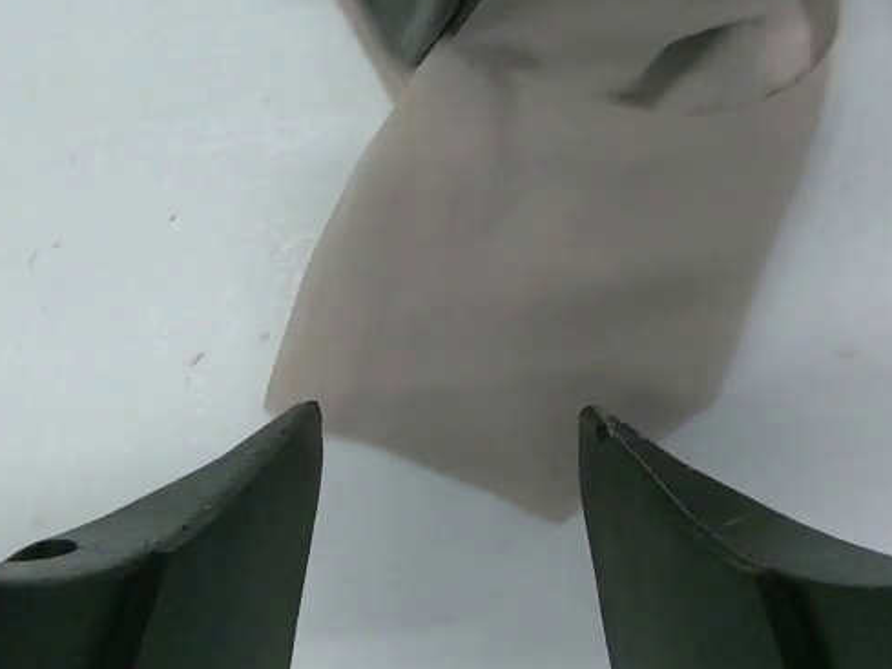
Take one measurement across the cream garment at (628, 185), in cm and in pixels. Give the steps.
True span ≈ 11.5 cm
Opposite edges: (394, 109), (774, 232)
Span in pixels = √((774 - 394)² + (232 - 109)²) = 399 px
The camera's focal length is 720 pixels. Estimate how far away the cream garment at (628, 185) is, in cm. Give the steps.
Depth = focal length × true span / span in pixels = 720 × 11.5 / 399 = 20.8 cm
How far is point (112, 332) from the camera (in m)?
0.199
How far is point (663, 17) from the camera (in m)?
0.197
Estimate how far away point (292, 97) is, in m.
0.199
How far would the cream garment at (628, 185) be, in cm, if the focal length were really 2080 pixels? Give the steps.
Depth = focal length × true span / span in pixels = 2080 × 11.5 / 399 = 59.9 cm
